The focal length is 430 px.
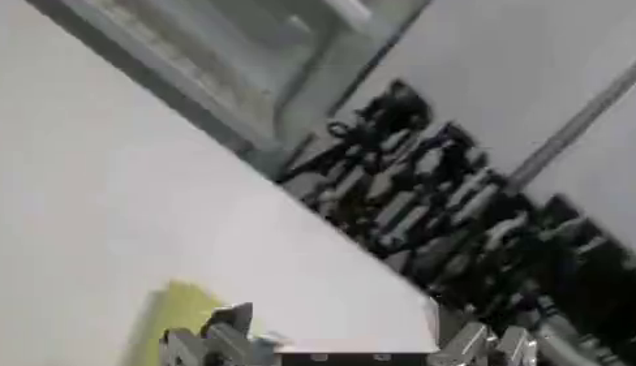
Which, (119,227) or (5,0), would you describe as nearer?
(119,227)

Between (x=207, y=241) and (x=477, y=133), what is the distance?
1628mm

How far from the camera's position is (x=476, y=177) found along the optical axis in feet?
5.336

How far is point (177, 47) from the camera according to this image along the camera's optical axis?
3.686 ft

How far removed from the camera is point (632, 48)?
68.60 inches

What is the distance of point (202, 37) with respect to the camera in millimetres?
1285

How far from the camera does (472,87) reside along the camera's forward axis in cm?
171.8

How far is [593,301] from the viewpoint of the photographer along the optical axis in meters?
1.605

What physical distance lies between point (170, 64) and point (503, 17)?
1.249 m

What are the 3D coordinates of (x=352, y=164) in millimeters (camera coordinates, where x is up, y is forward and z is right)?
(51, 1236, 98)

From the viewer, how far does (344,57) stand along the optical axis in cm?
108.0

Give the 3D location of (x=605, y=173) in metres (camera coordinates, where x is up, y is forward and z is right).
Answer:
(0.041, 1.990, 1.333)

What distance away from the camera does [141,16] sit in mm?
1104

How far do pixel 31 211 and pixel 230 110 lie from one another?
0.775 meters

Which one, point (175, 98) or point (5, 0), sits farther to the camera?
point (175, 98)

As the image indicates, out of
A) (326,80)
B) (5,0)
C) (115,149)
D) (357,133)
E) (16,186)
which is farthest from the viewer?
(357,133)

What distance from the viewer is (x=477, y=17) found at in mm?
1599

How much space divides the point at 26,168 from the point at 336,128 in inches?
44.85

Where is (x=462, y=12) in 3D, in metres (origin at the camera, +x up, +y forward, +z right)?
(0.613, 1.583, 0.519)

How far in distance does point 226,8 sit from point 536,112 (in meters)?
1.313

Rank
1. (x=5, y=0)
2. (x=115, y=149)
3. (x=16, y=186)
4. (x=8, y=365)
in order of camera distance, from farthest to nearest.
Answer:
(x=5, y=0)
(x=115, y=149)
(x=16, y=186)
(x=8, y=365)

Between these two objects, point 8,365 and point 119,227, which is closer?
point 8,365

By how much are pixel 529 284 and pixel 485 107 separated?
0.719 meters
